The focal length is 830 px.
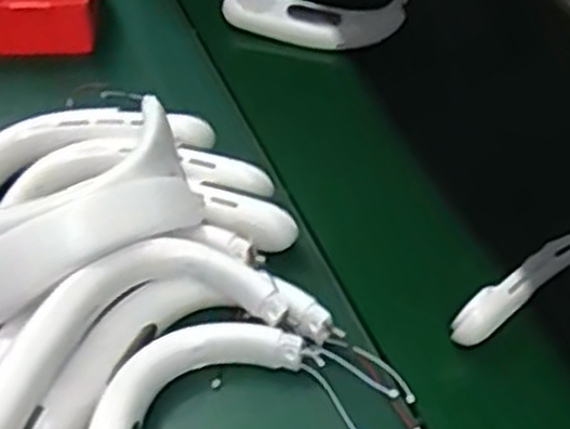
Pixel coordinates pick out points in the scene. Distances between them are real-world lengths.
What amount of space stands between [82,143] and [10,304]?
177mm

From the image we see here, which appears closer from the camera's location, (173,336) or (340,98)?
(173,336)

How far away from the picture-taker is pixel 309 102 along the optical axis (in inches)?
35.68

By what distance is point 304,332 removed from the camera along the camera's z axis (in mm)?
614

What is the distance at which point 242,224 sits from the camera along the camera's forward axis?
661 millimetres

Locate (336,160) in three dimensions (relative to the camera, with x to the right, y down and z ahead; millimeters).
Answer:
(58, -60, 921)

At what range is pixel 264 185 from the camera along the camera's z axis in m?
0.69

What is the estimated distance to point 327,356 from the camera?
0.61 metres

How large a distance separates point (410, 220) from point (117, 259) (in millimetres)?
436

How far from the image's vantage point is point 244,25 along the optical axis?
0.88 m

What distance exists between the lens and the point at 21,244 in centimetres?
56.8

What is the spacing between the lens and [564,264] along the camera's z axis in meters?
0.66

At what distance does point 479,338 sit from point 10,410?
0.34 meters

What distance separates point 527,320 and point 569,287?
56 mm

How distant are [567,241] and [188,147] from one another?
320mm

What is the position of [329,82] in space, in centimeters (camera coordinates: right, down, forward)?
(4.8, -14.1, 89.2)

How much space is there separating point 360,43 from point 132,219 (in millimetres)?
385

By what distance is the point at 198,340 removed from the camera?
0.59 m

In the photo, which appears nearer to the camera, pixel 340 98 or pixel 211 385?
pixel 211 385

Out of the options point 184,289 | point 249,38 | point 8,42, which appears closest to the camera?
point 184,289

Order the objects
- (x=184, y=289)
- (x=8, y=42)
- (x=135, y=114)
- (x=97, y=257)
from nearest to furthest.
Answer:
(x=97, y=257) → (x=184, y=289) → (x=135, y=114) → (x=8, y=42)

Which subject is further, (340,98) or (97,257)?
(340,98)

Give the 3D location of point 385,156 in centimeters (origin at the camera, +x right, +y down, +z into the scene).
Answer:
(11.0, -6.3, 90.5)
